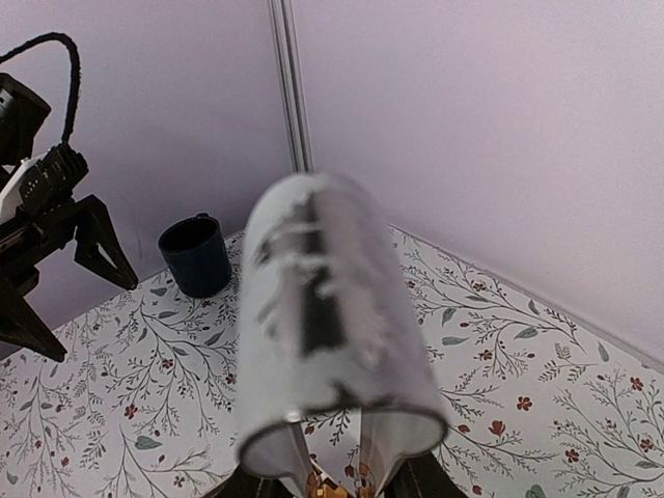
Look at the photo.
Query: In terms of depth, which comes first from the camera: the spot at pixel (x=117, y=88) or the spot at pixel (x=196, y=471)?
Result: the spot at pixel (x=196, y=471)
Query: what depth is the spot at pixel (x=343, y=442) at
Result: 0.286 m
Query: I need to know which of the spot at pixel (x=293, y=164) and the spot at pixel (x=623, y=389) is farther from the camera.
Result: the spot at pixel (x=293, y=164)
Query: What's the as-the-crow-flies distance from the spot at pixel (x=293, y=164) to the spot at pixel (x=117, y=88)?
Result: 0.374 m
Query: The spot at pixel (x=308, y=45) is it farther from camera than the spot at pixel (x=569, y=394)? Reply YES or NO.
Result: YES
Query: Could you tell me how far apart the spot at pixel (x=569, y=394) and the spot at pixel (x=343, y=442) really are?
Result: 0.231 m
